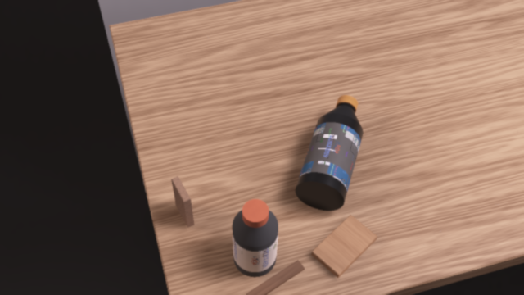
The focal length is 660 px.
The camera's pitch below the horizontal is 55 deg.
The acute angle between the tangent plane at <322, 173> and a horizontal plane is 4 deg.
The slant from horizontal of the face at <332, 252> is 0 deg.
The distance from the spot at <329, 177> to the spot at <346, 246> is 9.1cm.
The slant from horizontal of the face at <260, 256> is 90 deg.
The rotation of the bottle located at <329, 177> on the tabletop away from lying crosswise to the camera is 73 deg.
